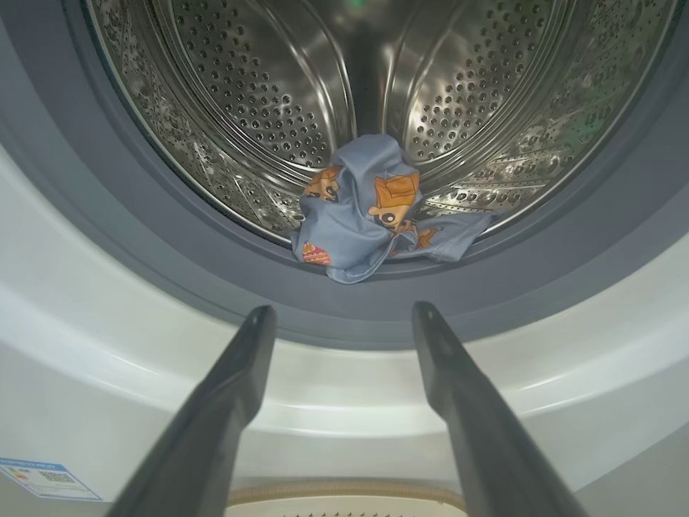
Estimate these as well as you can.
the drum at x=468, y=86 distance to camera	44.4 cm.
range to point x=19, y=347	18.8 cm.
dist point x=422, y=240 to the drum at x=468, y=86	29.2 cm.
